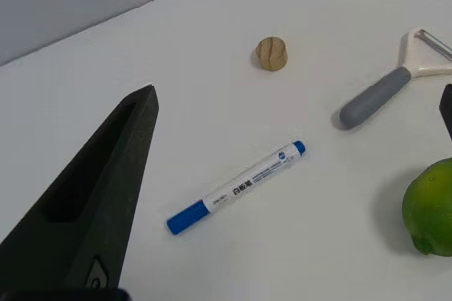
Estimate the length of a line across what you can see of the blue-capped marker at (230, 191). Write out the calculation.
Actual size ≈ 14.5 cm
Endpoints: (169, 230), (304, 145)
Size in the image = √((304 − 169)² + (230 − 145)²) = 160 px
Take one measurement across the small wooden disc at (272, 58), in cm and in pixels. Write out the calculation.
Actual size ≈ 3.7 cm
Endpoints: (267, 37), (275, 70)
Size in the image = √((275 − 267)² + (70 − 37)²) = 34 px
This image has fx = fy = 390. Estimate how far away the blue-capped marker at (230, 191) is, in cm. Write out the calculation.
Depth = focal length × actual size ÷ size in the image = 390 × 14.5 ÷ 160 = 35.3 cm
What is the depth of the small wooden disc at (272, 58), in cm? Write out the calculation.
Depth = focal length × actual size ÷ size in the image = 390 × 3.7 ÷ 34 = 42.4 cm
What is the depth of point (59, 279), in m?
0.06
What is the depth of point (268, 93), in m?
0.42
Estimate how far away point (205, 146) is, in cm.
40.2
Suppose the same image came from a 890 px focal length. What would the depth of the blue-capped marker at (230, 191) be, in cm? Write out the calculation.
Depth = focal length × actual size ÷ size in the image = 890 × 14.5 ÷ 160 = 80.7 cm
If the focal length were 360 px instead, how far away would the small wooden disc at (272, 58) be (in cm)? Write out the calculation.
Depth = focal length × actual size ÷ size in the image = 360 × 3.7 ÷ 34 = 39.2 cm
